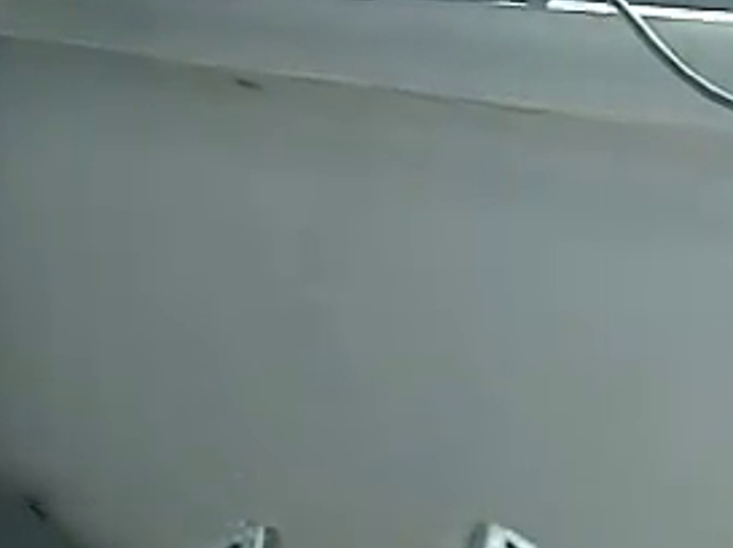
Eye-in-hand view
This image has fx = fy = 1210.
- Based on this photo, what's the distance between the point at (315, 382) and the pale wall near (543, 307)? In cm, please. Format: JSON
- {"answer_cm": 11.8}
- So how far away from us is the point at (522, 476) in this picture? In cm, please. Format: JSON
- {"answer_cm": 43.3}
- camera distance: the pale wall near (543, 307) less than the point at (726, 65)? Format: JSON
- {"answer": false}
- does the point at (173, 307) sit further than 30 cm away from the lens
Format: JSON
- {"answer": true}
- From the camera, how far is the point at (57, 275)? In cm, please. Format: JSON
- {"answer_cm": 60.2}
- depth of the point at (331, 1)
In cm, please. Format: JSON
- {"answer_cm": 42.4}
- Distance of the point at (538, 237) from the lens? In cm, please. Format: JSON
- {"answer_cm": 41.4}
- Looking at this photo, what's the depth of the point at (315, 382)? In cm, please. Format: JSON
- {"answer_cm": 49.6}
